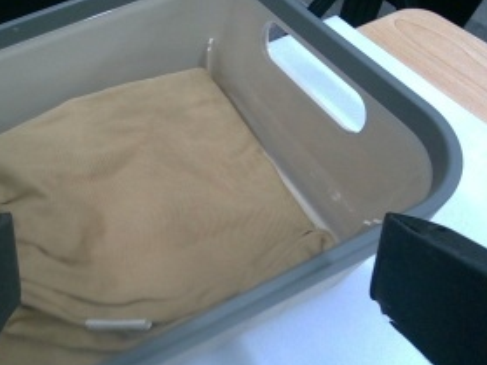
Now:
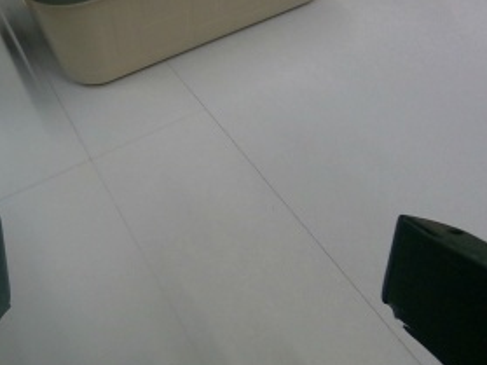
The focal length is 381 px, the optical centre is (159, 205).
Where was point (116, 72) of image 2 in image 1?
out of view
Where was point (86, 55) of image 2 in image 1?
out of view
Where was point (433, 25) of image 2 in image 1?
out of view
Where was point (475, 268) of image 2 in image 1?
on the gripper
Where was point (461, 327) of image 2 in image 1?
on the gripper
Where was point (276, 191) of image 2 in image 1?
out of view
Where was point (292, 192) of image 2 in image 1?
out of view
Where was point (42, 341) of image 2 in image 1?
out of view
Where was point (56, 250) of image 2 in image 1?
out of view
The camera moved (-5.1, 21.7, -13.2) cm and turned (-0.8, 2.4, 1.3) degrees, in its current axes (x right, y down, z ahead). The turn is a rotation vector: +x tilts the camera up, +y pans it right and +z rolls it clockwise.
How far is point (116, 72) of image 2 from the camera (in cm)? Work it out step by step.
Match in image 1: out of view, so can't triangulate
Estimated depth ≈ 29.4 cm
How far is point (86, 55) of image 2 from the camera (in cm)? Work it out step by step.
Match in image 1: out of view, so can't triangulate
Estimated depth ≈ 27.4 cm
